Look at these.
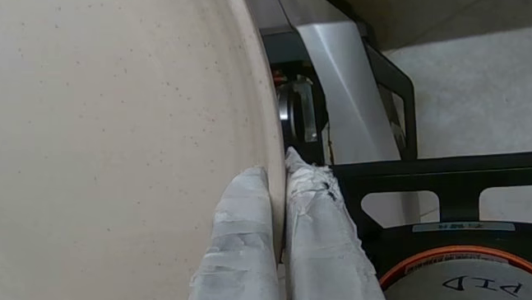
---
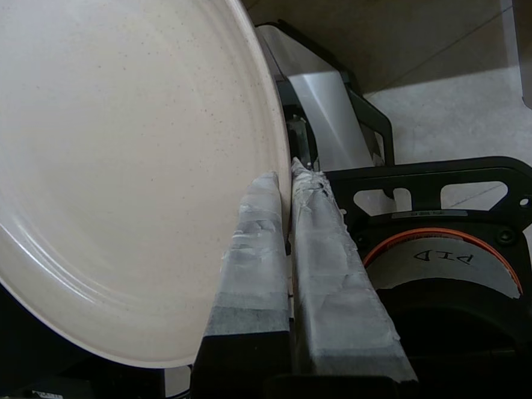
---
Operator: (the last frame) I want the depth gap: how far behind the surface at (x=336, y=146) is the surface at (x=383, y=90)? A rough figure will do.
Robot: 19 cm
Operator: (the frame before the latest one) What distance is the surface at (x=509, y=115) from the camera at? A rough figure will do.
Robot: 106 cm
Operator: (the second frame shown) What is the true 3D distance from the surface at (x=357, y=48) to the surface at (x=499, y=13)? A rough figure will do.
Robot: 28 cm
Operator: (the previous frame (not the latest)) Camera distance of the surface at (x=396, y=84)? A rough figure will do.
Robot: 88 cm
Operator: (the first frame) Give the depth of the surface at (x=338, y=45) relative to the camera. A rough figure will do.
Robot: 86 cm
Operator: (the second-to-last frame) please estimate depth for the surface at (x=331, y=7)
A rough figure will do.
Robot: 86 cm
